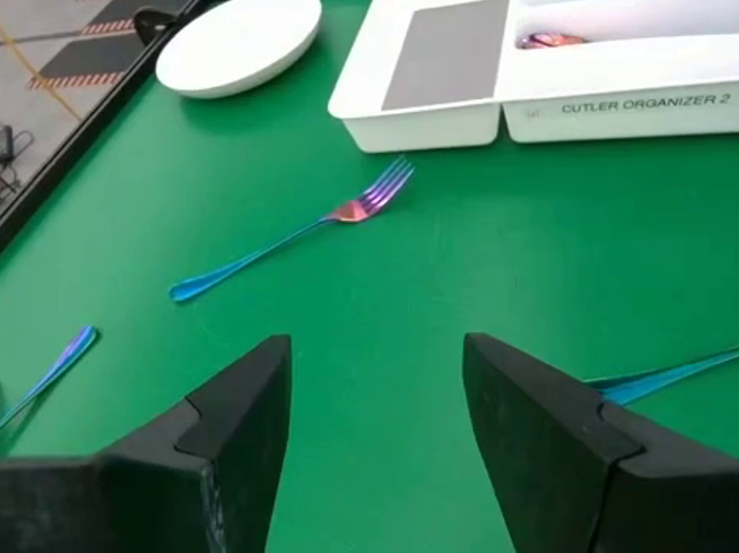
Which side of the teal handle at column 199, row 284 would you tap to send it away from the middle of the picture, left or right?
right

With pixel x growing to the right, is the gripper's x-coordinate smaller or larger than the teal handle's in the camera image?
larger

